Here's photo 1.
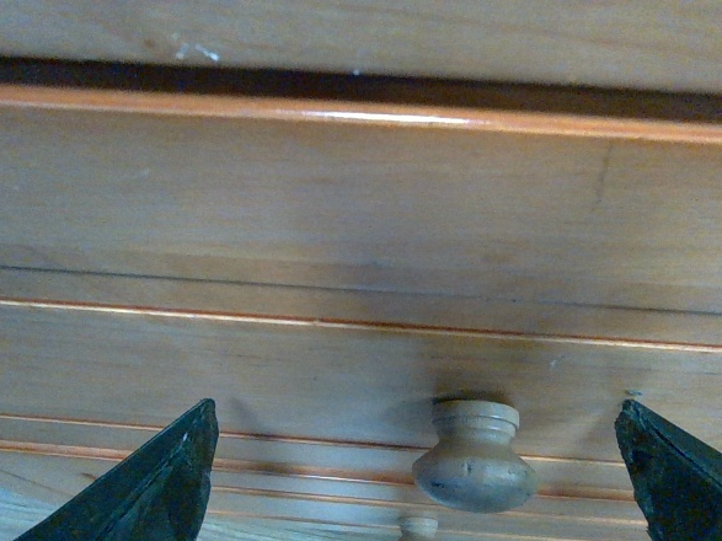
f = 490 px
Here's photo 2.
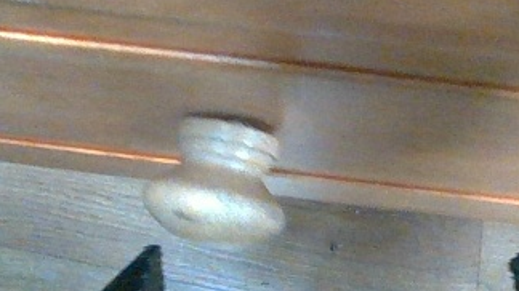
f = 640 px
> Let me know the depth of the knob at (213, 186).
10.4 cm
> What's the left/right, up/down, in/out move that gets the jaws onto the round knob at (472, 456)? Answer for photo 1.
Right: 1.2 cm, down: 0.2 cm, back: 1.1 cm
